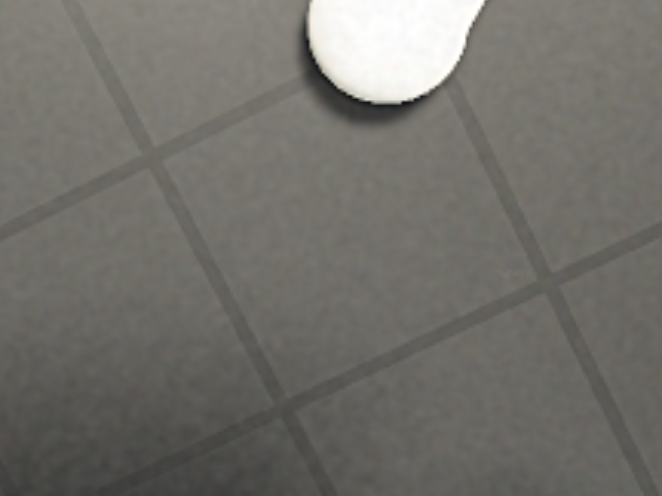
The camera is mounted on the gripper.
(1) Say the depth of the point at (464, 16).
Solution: 21.4cm
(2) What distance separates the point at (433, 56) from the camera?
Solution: 21.1cm
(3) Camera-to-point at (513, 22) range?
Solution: 23.2cm
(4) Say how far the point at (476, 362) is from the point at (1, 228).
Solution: 7.8cm
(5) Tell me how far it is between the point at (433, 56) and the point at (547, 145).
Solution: 3.4cm
